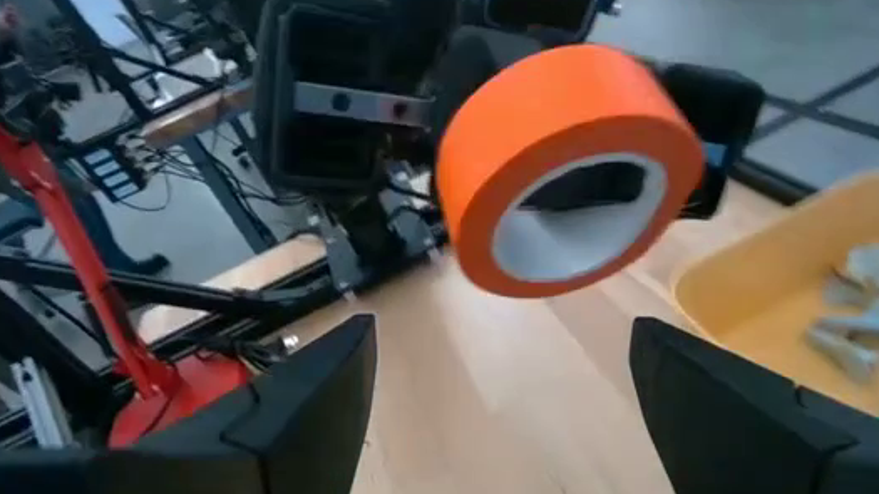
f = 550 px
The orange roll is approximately 56 mm in width.
